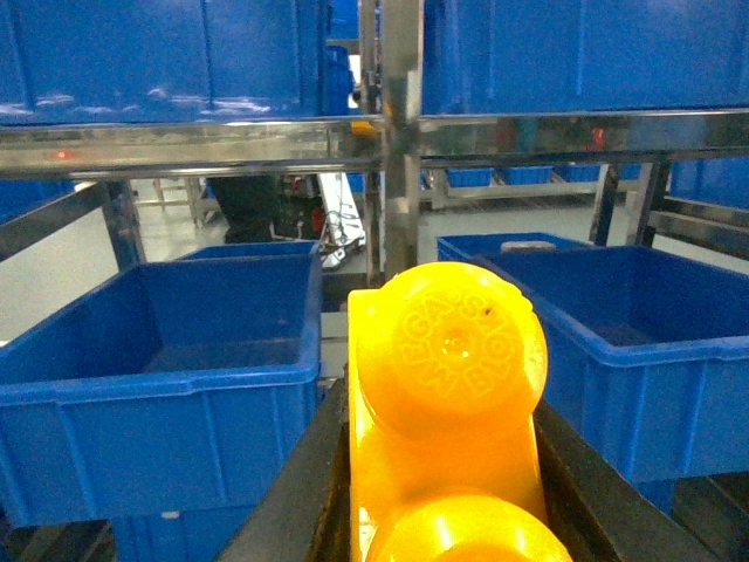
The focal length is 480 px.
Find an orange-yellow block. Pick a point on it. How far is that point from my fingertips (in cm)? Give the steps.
Where the fingertips would meet: at (425, 398), depth ≈ 10.0 cm
Orange-yellow block: at (451, 388), depth ≈ 6.5 cm
Ahead = object depth − fingertip depth = 6.5 − 10.0 = -3.5 cm
Right of the fingertips ≈ 0.0 cm
Down from the fingertips ≈ -0.9 cm
Straight-line distance = √(ahead² + right² + down²) = √((-3.5)² + 0.0² + (-0.9)²) = 3.6 cm
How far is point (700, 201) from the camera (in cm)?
115.4
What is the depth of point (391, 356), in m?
0.065
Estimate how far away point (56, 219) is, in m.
1.037
